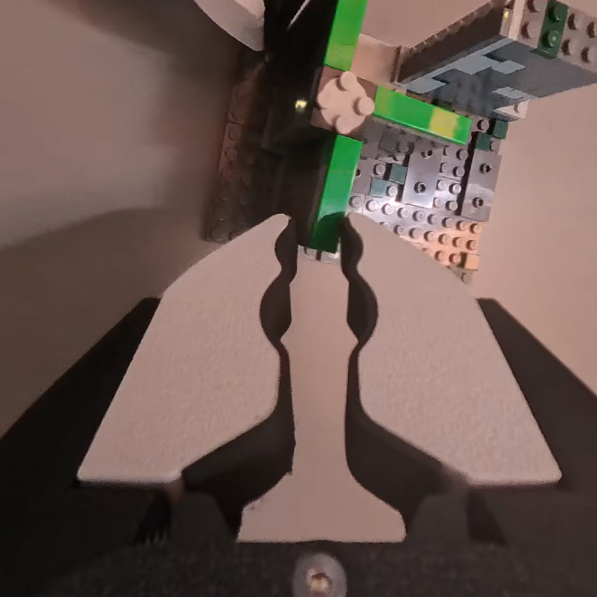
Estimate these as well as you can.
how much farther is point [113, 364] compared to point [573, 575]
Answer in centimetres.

about 2.7 cm

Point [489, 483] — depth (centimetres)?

about 6.5 cm

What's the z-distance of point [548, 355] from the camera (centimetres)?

about 8.2 cm

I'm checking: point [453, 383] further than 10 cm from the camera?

nope

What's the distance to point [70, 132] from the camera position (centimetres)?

about 17.1 cm

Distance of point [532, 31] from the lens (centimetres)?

about 12.8 cm

